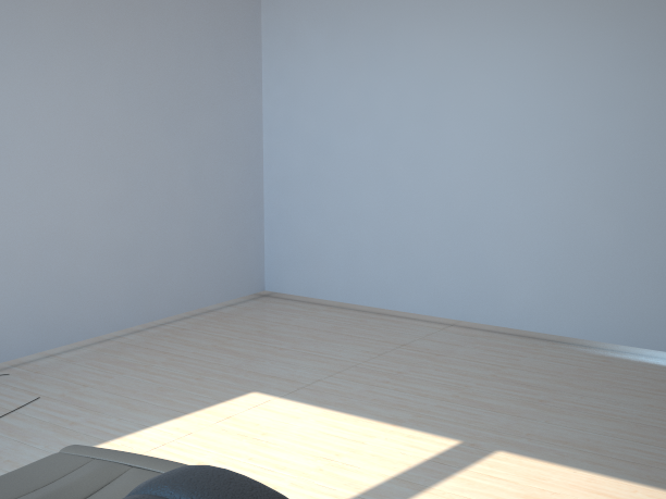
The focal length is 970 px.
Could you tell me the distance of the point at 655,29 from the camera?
18.3 ft

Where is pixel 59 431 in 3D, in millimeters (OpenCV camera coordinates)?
(-1299, 865, 4503)

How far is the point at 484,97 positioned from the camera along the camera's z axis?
6220 millimetres

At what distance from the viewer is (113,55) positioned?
5961mm

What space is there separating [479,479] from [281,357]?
200cm

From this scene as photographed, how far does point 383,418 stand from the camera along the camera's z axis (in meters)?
4.75

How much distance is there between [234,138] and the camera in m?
7.00

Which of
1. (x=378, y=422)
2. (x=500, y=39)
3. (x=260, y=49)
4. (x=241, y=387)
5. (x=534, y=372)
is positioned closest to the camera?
(x=378, y=422)

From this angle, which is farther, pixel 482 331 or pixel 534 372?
pixel 482 331

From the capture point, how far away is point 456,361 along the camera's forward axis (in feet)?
18.8

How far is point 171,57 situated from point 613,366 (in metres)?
3.39

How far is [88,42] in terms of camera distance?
578 cm

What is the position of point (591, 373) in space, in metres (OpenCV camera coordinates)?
(1.43, 0.69, 5.52)

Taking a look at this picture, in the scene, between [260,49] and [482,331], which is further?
[260,49]

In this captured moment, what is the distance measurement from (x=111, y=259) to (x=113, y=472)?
397 cm

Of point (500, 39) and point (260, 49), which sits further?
point (260, 49)

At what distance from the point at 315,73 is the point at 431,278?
5.55ft

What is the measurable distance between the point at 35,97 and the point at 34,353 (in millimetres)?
1526

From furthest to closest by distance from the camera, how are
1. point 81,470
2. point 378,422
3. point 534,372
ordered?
point 534,372 → point 378,422 → point 81,470

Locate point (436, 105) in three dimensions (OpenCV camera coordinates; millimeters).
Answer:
(678, -945, 6418)

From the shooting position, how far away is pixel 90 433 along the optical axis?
448 cm

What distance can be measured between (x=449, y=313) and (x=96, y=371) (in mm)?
2429

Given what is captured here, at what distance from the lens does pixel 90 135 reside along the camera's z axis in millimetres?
5865
